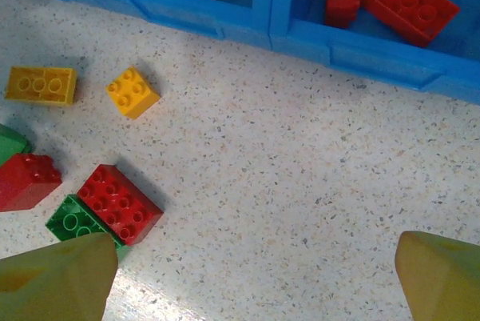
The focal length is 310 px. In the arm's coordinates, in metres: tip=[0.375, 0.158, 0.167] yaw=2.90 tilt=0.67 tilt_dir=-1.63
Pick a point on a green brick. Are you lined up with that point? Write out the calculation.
Green brick: pixel (10, 142)
Spot straight below the gripper: (282, 216)
Error right in the image ≈ -0.234 m
Error up in the image ≈ 0.062 m
Image right, in the arm's axes = (cos(yaw), sin(yaw)) = (cos(2.90), sin(2.90)) = (-0.971, 0.239)
Image up, in the arm's axes = (-sin(yaw), cos(yaw)) = (-0.239, -0.971)
Move = error right * image right + error up * image up = -0.234 * (-0.971, 0.239) + 0.062 * (-0.239, -0.971) = (0.212, -0.116) m
New position = tip + move = (0.375, 0.158) + (0.212, -0.116) = (0.587, 0.042) m
Length of the move = sqrt(0.212^2 + (-0.116)^2) = 0.242 m
Lined up (within 0.02 m)? 0.242 >= 0.02, so no
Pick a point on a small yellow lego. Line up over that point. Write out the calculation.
Small yellow lego: pixel (131, 93)
Spot straight below the gripper: (282, 216)
Error right in the image ≈ -0.121 m
Error up in the image ≈ 0.100 m
Image right, in the arm's axes = (cos(yaw), sin(yaw)) = (cos(2.90), sin(2.90)) = (-0.971, 0.239)
Image up, in the arm's axes = (-sin(yaw), cos(yaw)) = (-0.239, -0.971)
Move = error right * image right + error up * image up = -0.121 * (-0.971, 0.239) + 0.100 * (-0.239, -0.971) = (0.094, -0.126) m
New position = tip + move = (0.375, 0.158) + (0.094, -0.126) = (0.469, 0.032) m
Length of the move = sqrt(0.094^2 + (-0.126)^2) = 0.157 m
Lined up before moving (within 0.02 m)? 0.157 >= 0.02, so no
